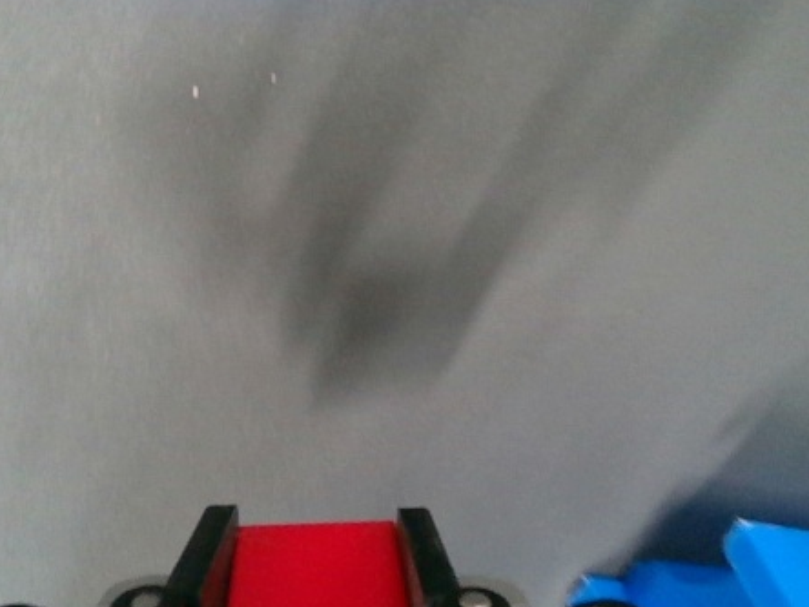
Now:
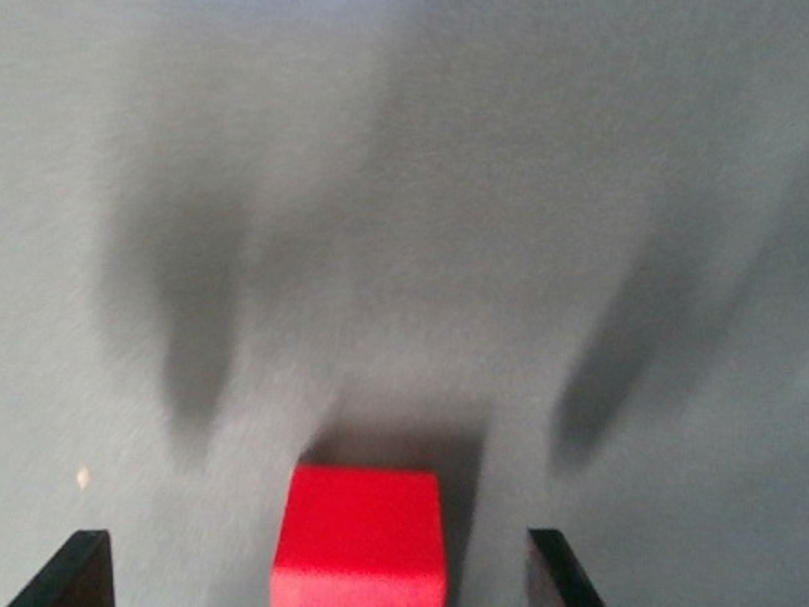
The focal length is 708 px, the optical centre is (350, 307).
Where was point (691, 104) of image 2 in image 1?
[278, 517]
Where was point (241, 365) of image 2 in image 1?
out of view
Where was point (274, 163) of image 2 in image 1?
[9, 540]
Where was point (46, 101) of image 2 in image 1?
out of view
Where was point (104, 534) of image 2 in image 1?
on the gripper
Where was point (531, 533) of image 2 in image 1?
on the gripper
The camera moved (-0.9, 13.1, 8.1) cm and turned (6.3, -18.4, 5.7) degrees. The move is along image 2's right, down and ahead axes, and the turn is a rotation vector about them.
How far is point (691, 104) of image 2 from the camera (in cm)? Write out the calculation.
Match in image 1: (278, 517)
Lens distortion: small
Corrected for the turn = (278, 517) rotated by (-6.3, 18.4, -5.7) degrees = (537, 607)
Disparity in y = 607 - 104 = 503 px
Pixels from centre = 607 - 307 = 300 px
Depth = (focal length * move down - pixels from centre * move ahead) / disparity = (708 * 13.1 - 300 * 8.1) / 503 = (9274.8 - 2430) / 503 = 6844.8 / 503 = 13.6 cm
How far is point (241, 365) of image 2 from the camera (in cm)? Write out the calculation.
Match in image 1: out of view, so can't triangulate
Depth by eye ~ 16.3 cm
